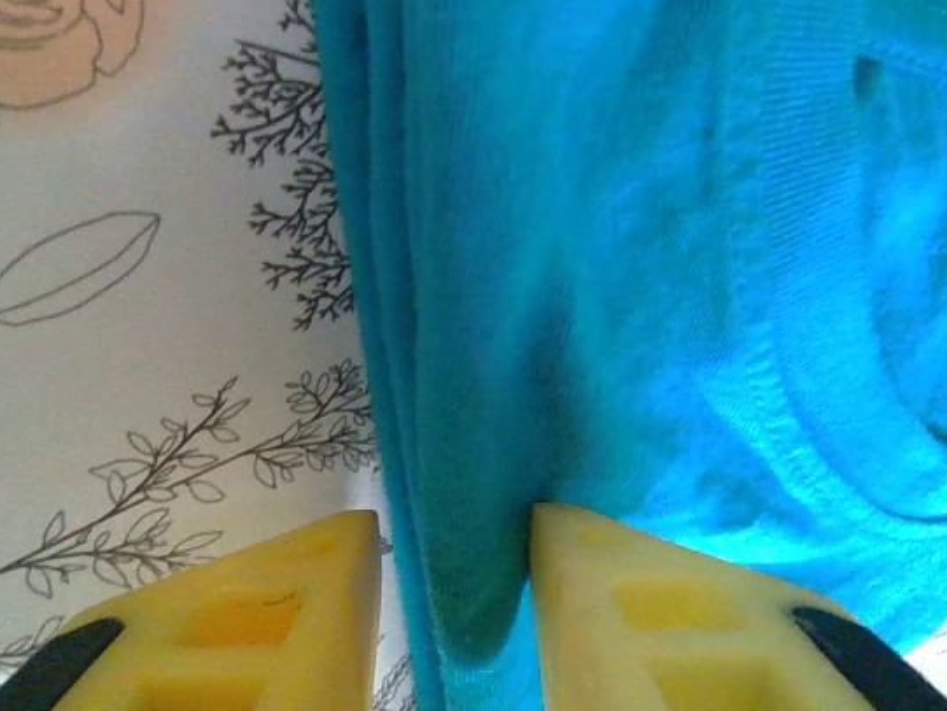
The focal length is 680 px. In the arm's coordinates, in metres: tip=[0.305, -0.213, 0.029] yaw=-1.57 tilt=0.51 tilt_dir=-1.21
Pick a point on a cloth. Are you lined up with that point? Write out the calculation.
Cloth: pixel (660, 123)
Where the gripper would land: (456, 541)
Error right in the picture ≈ 0.034 m
Error up in the picture ≈ 0.055 m
Picture right, in the arm's axes = (cos(yaw), sin(yaw)) = (cos(-1.57), sin(-1.57)) = (0.001, -1.000)
Picture up, in the arm's axes = (-sin(yaw), cos(yaw)) = (1.000, 0.001)
Move = error right × picture right + error up × picture up = 0.034 × (0.001, -1.000) + 0.055 × (1.000, 0.001) = (0.055, -0.034) m
Goal = tip + move = (0.305, -0.213) + (0.055, -0.034) = (0.360, -0.247) m
Length of the move = √(0.055² + (-0.034)²) = 0.065 m
Lined up (within 0.02 m)? 0.065 ≥ 0.02, so no
